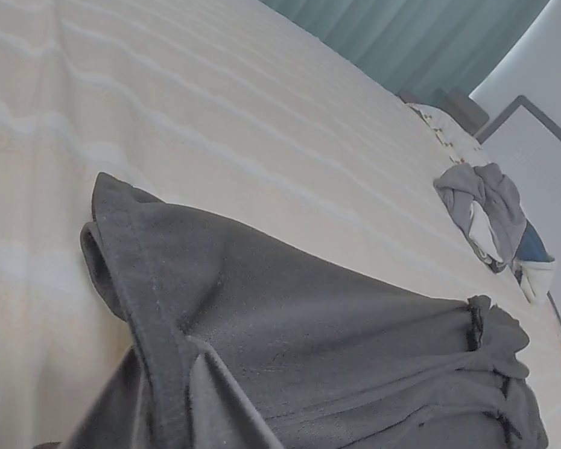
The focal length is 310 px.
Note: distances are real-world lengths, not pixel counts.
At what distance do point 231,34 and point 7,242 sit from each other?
490 mm

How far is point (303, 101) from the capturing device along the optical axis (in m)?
0.44

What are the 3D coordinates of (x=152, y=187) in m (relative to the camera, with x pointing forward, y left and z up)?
(0.168, 0.072, 0.020)

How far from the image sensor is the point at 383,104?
98.4 centimetres

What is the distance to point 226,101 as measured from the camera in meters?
0.29

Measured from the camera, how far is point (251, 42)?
0.50m

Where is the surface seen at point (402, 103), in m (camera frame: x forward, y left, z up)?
(1.363, -0.566, 0.509)

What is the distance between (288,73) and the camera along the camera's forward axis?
0.50 metres

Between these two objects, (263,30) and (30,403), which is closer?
(30,403)

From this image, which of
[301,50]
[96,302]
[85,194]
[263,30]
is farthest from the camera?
[301,50]

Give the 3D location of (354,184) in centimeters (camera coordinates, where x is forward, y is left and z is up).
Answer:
(37.3, -8.6, 4.4)

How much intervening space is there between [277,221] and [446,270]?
30.6cm

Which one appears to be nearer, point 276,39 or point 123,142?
point 123,142

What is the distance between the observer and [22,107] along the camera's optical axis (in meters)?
0.13

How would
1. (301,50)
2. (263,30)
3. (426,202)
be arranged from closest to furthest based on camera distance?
(426,202), (263,30), (301,50)

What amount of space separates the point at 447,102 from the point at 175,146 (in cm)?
198.0

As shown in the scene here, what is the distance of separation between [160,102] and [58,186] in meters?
0.13

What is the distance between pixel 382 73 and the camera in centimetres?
165.1

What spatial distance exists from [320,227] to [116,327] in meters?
0.19

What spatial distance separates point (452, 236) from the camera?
548mm

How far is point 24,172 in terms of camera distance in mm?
112

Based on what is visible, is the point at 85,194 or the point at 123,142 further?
the point at 123,142

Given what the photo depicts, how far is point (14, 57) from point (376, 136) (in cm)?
59.5
